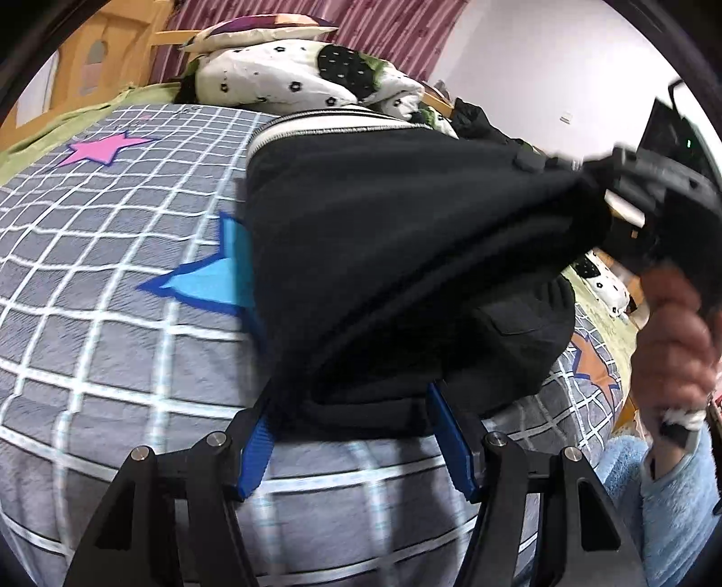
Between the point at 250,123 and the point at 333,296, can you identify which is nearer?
the point at 333,296

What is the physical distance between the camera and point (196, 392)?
0.096m

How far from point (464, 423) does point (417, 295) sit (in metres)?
0.046

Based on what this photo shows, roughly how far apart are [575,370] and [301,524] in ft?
1.111

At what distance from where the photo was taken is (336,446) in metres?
0.102

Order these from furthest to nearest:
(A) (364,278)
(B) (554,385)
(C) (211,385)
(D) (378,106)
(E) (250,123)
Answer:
(D) (378,106)
(E) (250,123)
(B) (554,385)
(C) (211,385)
(A) (364,278)

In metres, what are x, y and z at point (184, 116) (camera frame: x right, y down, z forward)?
(-0.323, -0.370, 0.346)

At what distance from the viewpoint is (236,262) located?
162 mm

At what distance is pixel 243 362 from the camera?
0.116 m

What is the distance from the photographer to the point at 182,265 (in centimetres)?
14.0

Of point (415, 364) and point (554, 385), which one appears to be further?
point (554, 385)

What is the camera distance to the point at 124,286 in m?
0.111

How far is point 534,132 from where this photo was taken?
4.009ft

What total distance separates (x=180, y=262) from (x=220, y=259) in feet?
0.087

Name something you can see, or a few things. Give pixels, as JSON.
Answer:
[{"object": "white striped waistband", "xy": [333, 124]}, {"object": "blue fleece sleeve", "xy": [670, 478]}, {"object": "grey checked bed cover", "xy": [113, 316]}]

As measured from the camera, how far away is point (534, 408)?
0.173 metres

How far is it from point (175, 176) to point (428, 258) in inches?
10.59

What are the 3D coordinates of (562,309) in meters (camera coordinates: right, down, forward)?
(0.255, -0.006, 0.277)
